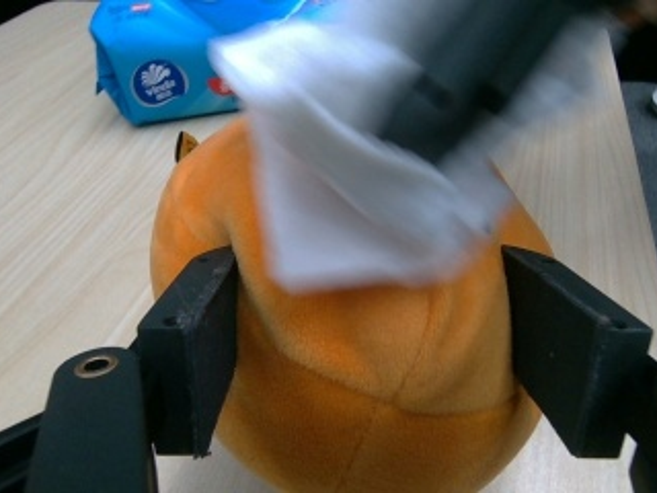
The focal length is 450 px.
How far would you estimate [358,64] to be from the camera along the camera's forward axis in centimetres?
6.3

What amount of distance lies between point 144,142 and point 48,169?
0.205 feet

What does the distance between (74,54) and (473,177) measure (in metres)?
0.454

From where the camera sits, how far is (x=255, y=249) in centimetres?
9.1

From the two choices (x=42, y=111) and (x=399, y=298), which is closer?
(x=399, y=298)

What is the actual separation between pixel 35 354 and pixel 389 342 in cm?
18.4

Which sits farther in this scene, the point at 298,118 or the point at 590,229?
the point at 590,229

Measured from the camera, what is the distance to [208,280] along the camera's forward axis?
0.084m

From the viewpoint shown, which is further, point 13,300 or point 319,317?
point 13,300

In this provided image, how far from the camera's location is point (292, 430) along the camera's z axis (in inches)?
3.16

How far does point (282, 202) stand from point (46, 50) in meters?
0.470

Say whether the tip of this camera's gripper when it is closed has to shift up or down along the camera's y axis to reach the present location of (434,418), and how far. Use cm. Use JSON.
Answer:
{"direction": "down", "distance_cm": 2.4}

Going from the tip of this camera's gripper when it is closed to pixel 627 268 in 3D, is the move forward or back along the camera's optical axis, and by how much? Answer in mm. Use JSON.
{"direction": "forward", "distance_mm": 89}

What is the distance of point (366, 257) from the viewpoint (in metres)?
0.078

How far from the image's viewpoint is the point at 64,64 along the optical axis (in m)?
0.397

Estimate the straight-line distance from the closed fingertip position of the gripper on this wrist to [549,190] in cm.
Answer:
17.2

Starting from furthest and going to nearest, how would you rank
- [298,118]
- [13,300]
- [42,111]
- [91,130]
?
[42,111], [91,130], [13,300], [298,118]

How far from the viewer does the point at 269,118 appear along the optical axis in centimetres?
6.6

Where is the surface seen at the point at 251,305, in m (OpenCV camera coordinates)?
(-0.015, 0.012, 0.090)

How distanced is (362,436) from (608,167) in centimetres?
24.2

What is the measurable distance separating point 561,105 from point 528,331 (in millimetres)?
40

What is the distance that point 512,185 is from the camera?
245 millimetres

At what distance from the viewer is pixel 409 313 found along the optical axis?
0.079 m

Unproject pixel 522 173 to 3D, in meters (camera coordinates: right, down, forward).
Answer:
(0.110, -0.041, 0.251)

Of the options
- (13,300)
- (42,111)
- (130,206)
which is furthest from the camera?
(42,111)

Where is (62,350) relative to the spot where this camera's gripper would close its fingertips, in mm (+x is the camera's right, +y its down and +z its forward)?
(-127, 38, 82)

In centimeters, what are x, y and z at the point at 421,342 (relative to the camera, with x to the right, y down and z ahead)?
(1.6, 1.7, 7.8)
